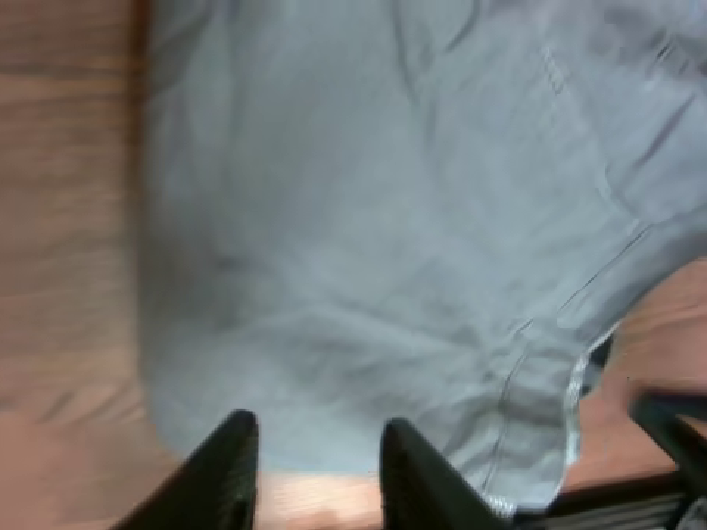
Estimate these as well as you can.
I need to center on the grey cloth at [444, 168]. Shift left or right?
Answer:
Right
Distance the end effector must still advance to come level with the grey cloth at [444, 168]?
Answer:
0.148 m
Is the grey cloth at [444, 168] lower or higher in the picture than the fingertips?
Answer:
Higher
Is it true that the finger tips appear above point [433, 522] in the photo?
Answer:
Yes
